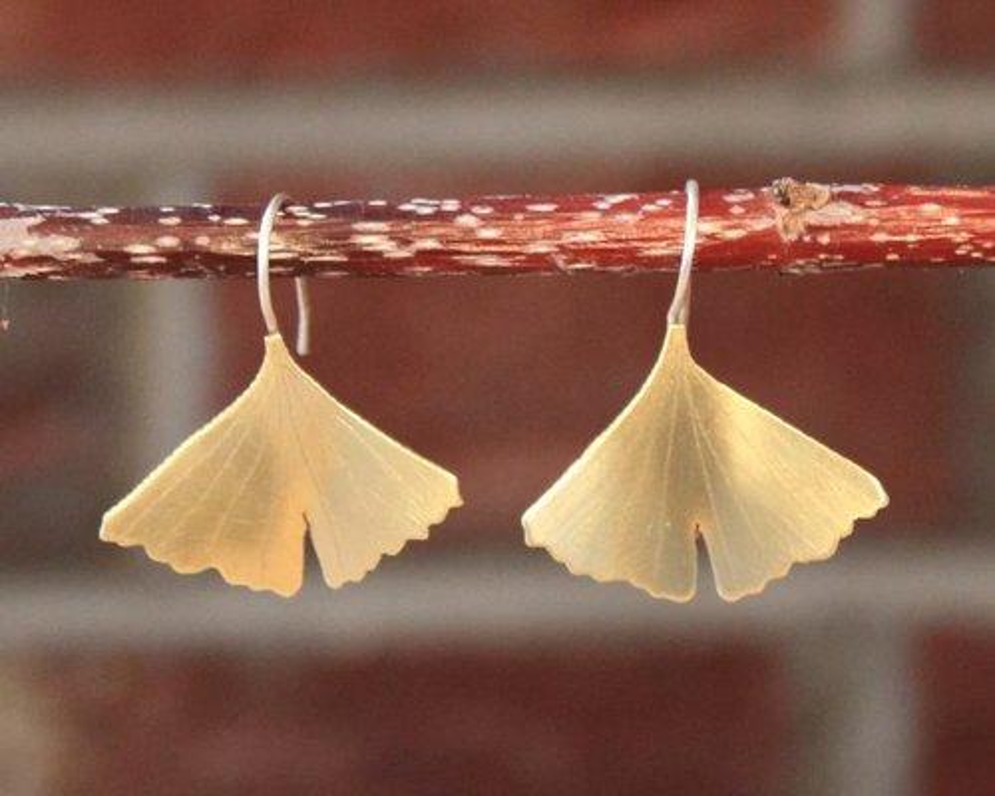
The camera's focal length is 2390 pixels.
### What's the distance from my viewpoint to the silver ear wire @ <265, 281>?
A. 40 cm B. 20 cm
B

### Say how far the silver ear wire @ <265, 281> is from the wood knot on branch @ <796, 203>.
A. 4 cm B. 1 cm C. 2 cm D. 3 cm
A

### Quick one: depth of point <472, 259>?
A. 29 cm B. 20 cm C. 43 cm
B

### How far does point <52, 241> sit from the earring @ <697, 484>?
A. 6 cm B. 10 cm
A

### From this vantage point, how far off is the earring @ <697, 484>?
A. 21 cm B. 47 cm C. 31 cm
A

